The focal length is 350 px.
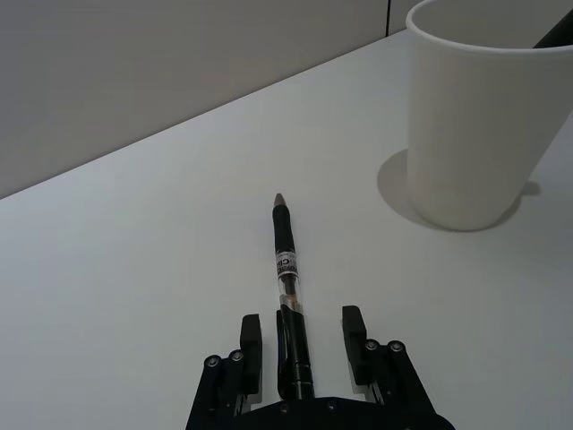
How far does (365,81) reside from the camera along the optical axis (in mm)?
378

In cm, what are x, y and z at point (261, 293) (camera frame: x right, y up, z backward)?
(-1.6, -5.0, -21.0)

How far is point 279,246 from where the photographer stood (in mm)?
216

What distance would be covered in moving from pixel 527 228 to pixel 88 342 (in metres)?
0.273

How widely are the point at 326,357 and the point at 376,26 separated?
413 millimetres

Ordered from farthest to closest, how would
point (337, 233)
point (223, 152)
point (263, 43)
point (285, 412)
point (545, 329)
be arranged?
point (263, 43), point (223, 152), point (337, 233), point (545, 329), point (285, 412)

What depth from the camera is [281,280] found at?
0.201 m

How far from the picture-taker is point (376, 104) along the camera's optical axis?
346 millimetres

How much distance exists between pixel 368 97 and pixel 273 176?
0.146 meters

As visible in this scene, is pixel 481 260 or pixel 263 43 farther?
pixel 263 43

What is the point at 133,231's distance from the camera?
25.4cm

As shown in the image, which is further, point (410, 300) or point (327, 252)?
point (327, 252)

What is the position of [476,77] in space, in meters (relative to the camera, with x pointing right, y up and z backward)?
(0.078, 0.054, -0.144)

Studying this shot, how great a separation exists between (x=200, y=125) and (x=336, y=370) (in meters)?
0.259

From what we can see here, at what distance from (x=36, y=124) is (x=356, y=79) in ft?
0.999

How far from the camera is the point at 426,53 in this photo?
15.7 centimetres

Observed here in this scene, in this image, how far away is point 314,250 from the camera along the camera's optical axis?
0.747ft

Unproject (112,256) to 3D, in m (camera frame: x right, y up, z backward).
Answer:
(-0.120, -0.032, -0.240)

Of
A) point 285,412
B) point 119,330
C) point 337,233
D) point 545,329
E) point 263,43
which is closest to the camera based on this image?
point 285,412

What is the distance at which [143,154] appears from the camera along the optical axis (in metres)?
0.320

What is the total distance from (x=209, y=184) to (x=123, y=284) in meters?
0.099

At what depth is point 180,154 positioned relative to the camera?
0.315 metres
